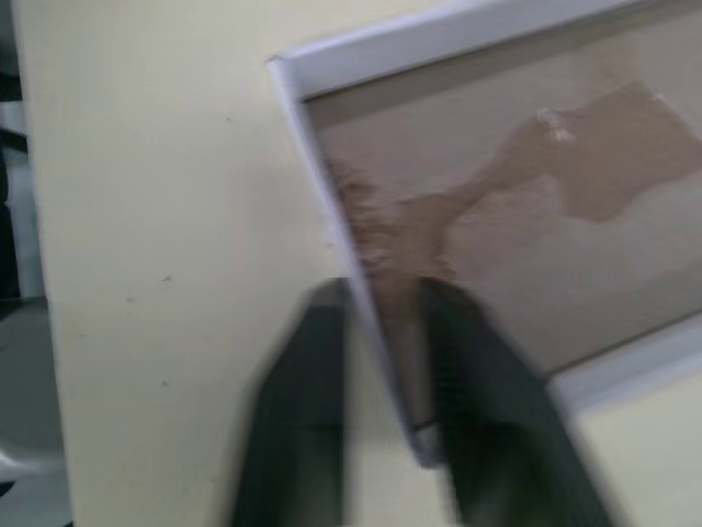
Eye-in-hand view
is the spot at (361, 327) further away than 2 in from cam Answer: Yep
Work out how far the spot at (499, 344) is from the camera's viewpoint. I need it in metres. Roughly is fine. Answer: 0.07 m
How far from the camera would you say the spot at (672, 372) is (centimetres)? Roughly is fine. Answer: 11 cm
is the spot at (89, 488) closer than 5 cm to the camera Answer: Nope
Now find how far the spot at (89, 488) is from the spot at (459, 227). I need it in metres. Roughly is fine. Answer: 0.10 m
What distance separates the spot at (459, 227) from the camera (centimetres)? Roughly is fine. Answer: 11 cm
